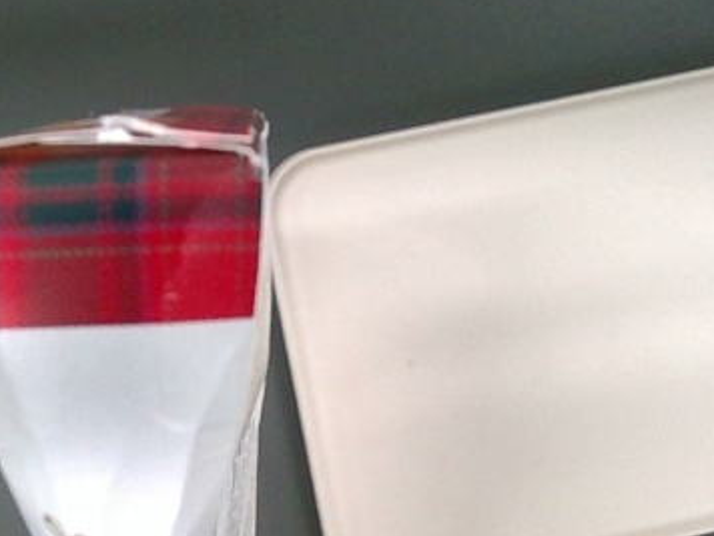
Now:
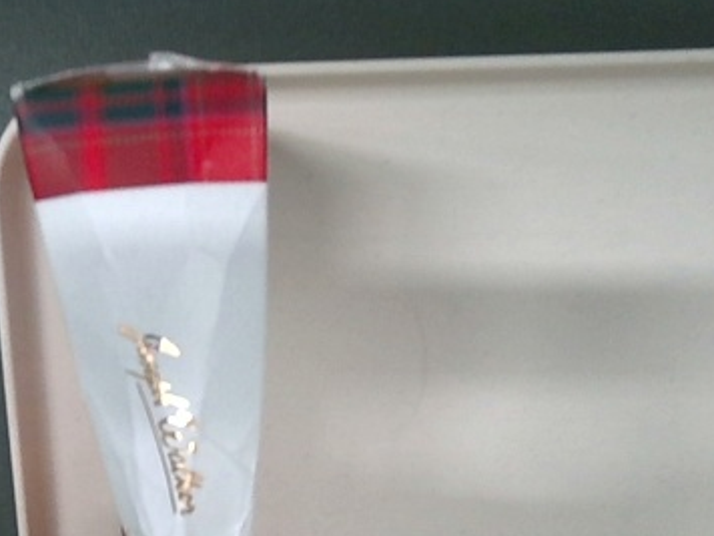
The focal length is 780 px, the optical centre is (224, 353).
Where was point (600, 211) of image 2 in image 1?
[563, 175]
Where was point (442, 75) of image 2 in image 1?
[472, 121]
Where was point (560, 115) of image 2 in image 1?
[534, 130]
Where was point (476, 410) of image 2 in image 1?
[518, 290]
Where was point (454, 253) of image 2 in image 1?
[493, 210]
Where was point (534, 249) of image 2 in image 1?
[533, 200]
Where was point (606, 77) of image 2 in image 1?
[554, 107]
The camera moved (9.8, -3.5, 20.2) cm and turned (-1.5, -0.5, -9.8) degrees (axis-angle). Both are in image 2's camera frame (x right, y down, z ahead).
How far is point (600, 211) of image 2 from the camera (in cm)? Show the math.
Match in image 1: (563, 175)
Lens distortion: small
Without the rotation = (563, 175) rotated by (1.5, 0.5, 9.8) degrees = (600, 214)
Disparity in y = 214 - 211 = 3 px, too small to triangulate
Depth ~ 22.3 cm
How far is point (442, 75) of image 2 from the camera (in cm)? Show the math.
Match in image 1: (472, 121)
Lens distortion: small
Without the rotation = (472, 121) rotated by (1.5, 0.5, 9.8) degrees = (519, 145)
Disparity in x = 519 - 442 = 77 px
Pixels from centre = 519 - 224 = 295 px
Depth = (focal length * move right - pixels from centre * move ahead) / disparity = (780 * 9.8 - 295 * 20.2) / 77 = (7644 - 5959) / 77 = 1685 / 77 = 21.9 cm
